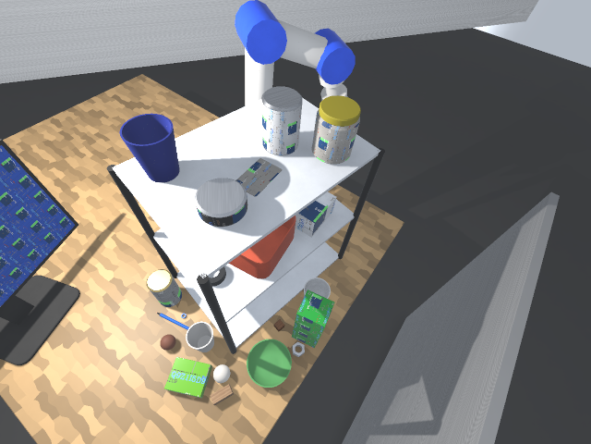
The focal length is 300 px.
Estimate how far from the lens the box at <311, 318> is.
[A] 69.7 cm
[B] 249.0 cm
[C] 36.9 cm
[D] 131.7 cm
A
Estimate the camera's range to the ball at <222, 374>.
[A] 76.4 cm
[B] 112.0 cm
A
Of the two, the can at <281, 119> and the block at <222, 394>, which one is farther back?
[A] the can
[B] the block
B
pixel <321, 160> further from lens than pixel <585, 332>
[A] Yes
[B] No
B
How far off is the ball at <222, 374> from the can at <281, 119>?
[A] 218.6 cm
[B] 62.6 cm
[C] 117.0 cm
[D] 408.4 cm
B
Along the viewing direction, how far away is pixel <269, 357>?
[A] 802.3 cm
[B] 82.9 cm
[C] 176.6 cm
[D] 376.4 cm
B
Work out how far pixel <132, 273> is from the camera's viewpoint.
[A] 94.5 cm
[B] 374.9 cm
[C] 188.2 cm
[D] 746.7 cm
A
